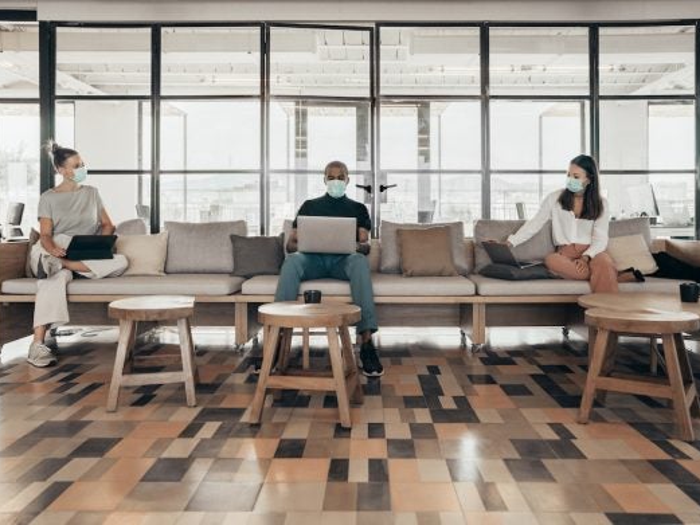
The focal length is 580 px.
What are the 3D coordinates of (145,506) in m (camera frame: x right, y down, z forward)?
(-0.61, 0.73, 1.72)

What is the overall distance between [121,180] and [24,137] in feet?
25.8

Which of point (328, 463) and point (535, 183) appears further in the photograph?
point (535, 183)

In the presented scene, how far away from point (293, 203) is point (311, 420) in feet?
12.1

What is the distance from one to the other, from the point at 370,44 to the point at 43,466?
488 centimetres

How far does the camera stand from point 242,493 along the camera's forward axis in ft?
5.99

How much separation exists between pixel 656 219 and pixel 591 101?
1.34 m

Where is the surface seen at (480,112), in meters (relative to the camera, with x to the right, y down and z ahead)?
(1.29, -1.49, 5.78)

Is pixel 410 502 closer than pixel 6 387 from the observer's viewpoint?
Yes

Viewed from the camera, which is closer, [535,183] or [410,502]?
[410,502]

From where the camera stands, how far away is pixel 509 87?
32.5 ft

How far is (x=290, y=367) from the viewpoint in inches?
136

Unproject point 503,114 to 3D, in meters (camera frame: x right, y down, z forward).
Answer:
(2.17, -2.09, 8.29)

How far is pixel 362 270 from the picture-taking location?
148 inches

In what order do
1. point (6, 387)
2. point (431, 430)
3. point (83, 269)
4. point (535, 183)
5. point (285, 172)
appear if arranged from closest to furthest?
1. point (431, 430)
2. point (6, 387)
3. point (83, 269)
4. point (285, 172)
5. point (535, 183)

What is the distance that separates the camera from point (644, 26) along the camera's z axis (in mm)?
5846

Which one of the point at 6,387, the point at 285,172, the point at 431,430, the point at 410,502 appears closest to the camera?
the point at 410,502

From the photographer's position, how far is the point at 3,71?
375 inches

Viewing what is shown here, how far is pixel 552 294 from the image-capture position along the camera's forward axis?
13.1 feet

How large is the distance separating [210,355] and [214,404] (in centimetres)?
117

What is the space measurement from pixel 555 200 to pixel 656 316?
1.87 meters

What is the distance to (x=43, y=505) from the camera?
172 centimetres

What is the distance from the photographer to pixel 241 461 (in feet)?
6.87
